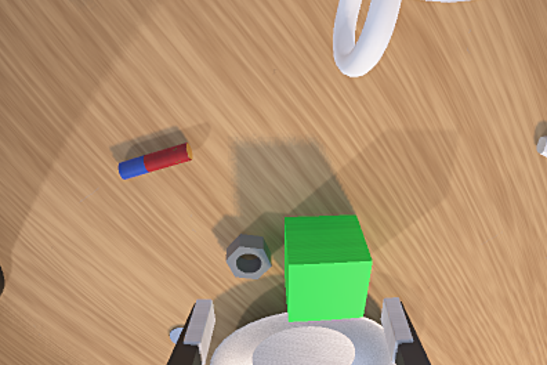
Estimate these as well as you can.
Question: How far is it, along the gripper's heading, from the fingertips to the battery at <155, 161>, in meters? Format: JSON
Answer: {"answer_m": 0.084}

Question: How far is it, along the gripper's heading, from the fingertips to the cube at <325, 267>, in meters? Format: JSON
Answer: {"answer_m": 0.062}

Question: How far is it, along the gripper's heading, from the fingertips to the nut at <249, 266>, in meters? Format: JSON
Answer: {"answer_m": 0.102}

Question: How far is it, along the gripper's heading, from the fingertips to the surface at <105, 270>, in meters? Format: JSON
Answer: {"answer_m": 0.102}

